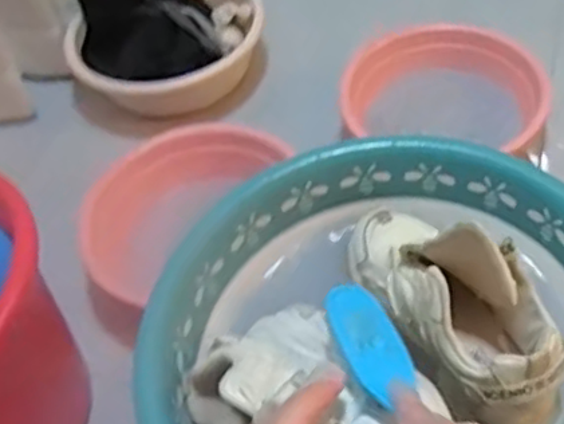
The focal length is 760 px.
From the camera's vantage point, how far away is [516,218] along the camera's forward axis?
2.077 feet

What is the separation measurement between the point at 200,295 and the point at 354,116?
1.882 feet

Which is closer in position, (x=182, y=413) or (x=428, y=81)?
(x=182, y=413)

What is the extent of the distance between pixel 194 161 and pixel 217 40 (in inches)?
10.29

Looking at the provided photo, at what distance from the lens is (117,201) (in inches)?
40.90

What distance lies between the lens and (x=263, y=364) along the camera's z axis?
0.523 m

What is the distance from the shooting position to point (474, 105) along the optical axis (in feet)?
3.634

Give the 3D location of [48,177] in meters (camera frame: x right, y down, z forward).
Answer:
(-0.362, -0.055, 1.230)

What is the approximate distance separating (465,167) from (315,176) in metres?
0.131

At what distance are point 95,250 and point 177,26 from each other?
1.263 ft

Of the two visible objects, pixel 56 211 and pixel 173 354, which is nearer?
pixel 173 354

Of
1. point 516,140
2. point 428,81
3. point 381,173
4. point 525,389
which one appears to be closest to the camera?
point 525,389

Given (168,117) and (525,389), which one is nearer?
(525,389)

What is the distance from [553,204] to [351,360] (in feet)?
0.751

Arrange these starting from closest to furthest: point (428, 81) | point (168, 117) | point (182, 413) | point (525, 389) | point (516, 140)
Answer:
point (525, 389) < point (182, 413) < point (516, 140) < point (428, 81) < point (168, 117)

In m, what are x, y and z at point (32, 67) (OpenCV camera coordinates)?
(-0.406, -0.237, 1.284)

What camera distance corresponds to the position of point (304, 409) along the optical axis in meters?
0.452

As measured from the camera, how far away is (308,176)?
65.4 centimetres

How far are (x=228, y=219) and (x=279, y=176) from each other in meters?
0.056

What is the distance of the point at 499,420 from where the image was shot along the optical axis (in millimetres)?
515

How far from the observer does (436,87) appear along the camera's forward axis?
112.1cm

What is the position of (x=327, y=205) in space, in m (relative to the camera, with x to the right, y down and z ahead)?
(0.041, -0.005, 0.674)

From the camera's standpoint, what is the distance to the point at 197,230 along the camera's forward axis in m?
0.620
